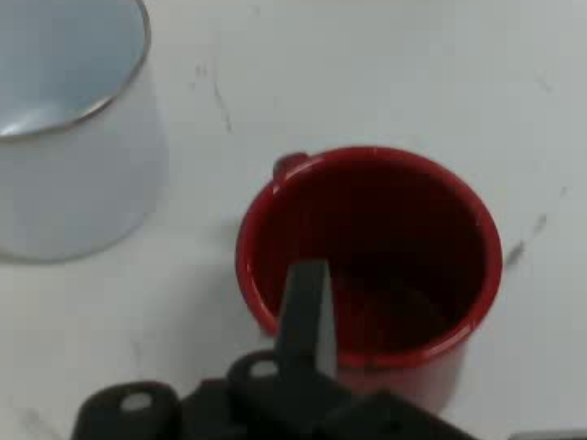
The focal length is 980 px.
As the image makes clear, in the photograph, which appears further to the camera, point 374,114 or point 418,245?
point 374,114

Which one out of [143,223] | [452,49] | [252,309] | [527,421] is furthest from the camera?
[452,49]

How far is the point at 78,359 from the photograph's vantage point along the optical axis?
1.421 feet

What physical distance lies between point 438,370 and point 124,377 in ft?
0.47

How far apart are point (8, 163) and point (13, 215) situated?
0.04 meters

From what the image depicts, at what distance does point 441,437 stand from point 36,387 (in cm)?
33.8

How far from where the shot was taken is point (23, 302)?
0.45 meters

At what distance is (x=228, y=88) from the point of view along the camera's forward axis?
1.715 ft

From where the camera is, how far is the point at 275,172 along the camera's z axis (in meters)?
0.43

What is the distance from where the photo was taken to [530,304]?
1.461 ft

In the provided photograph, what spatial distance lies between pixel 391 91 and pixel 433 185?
5.69 inches

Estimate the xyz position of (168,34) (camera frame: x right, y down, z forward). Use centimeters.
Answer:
(-6.9, -10.2, 54.5)

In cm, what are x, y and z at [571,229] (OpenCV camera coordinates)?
(13.4, 0.5, 46.8)

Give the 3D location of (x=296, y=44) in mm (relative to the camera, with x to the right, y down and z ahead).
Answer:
(2, -97, 541)

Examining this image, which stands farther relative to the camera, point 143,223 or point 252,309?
point 143,223

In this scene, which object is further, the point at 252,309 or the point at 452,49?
the point at 452,49

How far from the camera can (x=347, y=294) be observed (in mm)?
444

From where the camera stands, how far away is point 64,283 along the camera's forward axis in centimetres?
45.5

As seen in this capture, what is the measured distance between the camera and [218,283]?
0.45m

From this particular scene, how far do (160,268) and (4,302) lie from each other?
0.07m

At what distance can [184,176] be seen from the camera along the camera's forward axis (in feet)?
1.61

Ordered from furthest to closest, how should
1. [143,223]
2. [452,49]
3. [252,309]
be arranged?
[452,49], [143,223], [252,309]

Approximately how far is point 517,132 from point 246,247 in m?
0.20
